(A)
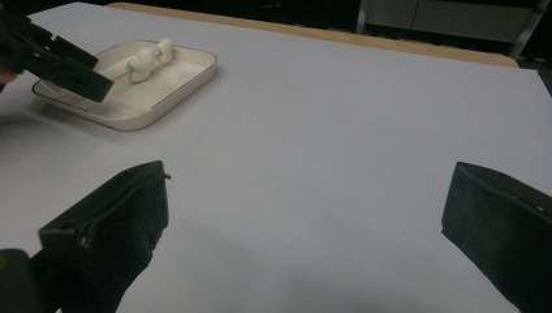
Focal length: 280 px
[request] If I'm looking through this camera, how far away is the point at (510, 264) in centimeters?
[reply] 6.8 cm
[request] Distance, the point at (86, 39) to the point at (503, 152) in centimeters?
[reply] 54.5 cm
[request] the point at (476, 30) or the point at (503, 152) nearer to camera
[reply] the point at (503, 152)
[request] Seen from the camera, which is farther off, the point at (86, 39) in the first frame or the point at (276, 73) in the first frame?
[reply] the point at (86, 39) in the first frame
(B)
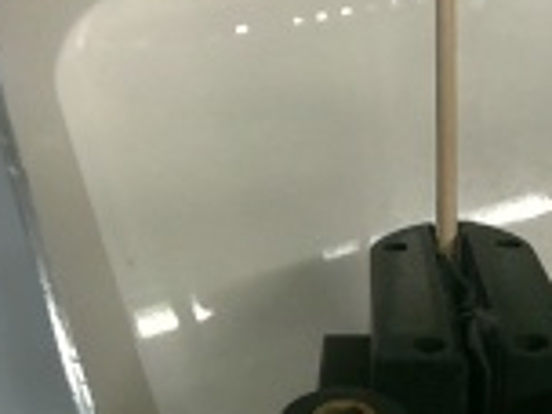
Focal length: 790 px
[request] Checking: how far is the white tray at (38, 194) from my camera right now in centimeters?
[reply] 11.3 cm
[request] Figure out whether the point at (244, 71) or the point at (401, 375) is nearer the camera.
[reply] the point at (401, 375)
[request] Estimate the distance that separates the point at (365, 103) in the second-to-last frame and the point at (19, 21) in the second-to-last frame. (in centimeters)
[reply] 30.9 cm
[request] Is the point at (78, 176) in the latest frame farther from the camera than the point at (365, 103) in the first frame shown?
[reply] no
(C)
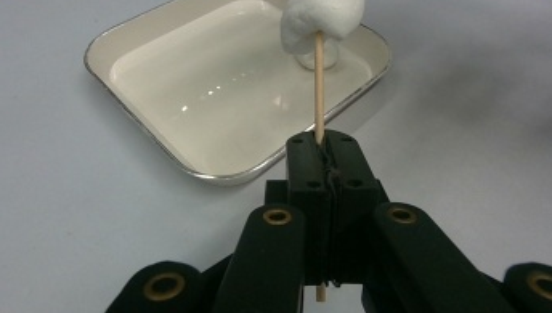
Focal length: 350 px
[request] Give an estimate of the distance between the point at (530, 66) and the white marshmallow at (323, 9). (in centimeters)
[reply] 19.7 cm
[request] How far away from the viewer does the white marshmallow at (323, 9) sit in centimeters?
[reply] 11.3 cm
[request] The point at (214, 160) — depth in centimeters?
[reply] 19.0 cm
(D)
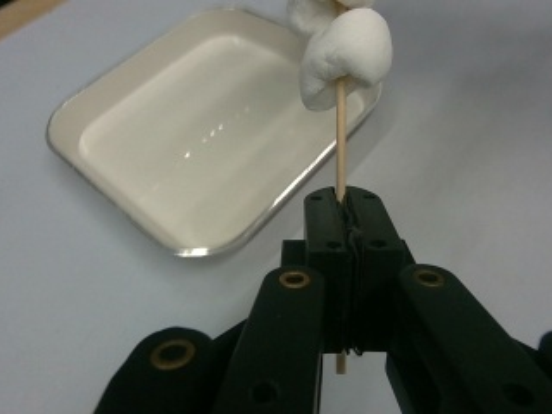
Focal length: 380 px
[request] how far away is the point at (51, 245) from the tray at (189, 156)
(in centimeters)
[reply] 8.4 cm
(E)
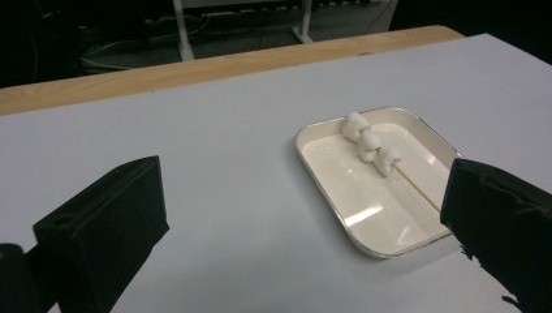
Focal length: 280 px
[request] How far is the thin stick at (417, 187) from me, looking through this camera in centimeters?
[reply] 26.3 cm
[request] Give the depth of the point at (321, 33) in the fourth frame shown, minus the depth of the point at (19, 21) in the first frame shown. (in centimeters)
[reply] -10.1 cm
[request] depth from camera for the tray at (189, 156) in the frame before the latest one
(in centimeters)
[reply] 21.7 cm
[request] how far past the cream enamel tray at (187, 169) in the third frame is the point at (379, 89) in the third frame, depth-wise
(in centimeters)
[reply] 5.3 cm
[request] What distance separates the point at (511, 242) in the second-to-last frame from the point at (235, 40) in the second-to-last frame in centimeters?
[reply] 21.7 cm
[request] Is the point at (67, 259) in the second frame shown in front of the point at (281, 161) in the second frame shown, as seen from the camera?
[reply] yes
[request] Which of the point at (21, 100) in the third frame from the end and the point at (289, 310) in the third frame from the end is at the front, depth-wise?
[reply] the point at (289, 310) in the third frame from the end
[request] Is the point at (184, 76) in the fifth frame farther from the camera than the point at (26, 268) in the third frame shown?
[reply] yes
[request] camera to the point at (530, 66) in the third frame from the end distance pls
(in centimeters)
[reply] 23.0 cm
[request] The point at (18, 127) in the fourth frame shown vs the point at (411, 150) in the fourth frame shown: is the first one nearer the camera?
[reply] no
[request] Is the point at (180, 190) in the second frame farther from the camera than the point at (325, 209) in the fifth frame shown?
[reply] no
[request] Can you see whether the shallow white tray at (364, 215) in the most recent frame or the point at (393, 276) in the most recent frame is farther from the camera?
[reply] the shallow white tray at (364, 215) in the most recent frame
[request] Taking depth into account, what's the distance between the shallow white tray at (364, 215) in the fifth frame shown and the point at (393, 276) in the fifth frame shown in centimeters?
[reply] 5.3 cm
